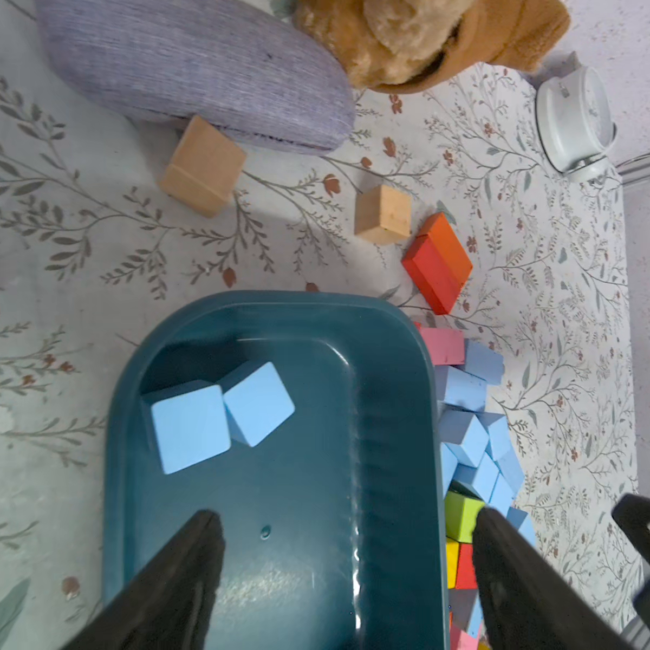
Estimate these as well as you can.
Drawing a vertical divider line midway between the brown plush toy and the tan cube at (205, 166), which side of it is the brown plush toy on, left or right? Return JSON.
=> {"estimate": "right"}
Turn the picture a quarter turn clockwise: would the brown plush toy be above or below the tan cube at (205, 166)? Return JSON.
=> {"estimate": "below"}
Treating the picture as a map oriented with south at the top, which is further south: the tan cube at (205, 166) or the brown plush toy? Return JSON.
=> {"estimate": "the brown plush toy"}
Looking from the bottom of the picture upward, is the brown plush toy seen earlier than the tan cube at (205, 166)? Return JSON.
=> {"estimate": "no"}
